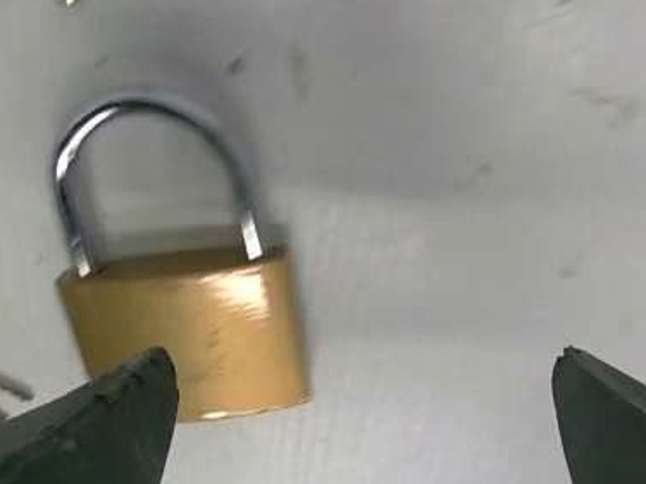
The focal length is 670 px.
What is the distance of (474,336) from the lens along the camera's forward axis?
0.690 ft

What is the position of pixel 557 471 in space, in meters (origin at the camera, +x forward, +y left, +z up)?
(0.231, -0.084, -0.083)

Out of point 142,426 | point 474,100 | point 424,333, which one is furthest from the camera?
point 424,333

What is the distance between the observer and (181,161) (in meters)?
0.193

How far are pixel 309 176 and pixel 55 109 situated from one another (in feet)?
0.232

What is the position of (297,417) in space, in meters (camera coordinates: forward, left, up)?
(0.227, 0.009, -0.060)

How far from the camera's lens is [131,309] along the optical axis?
0.639 feet

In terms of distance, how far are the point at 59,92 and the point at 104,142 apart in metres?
0.017

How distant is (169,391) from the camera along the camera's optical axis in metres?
0.145

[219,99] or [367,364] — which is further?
[367,364]

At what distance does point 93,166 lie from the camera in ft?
0.640

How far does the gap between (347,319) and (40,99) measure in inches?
4.20

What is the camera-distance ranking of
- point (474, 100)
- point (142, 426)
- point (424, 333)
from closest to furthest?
point (142, 426) → point (474, 100) → point (424, 333)

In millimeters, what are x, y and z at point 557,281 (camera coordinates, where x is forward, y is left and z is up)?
(201, -72, -12)

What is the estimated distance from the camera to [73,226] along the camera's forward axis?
0.196 meters

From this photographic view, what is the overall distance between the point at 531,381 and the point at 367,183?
8.8 cm

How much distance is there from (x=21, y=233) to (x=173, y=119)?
2.34 inches

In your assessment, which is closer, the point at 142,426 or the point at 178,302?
the point at 142,426

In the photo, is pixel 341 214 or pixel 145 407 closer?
pixel 145 407

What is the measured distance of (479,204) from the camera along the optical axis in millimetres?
193

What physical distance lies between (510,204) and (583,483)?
0.089 meters

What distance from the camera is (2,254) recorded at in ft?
0.682

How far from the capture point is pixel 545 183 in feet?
0.619
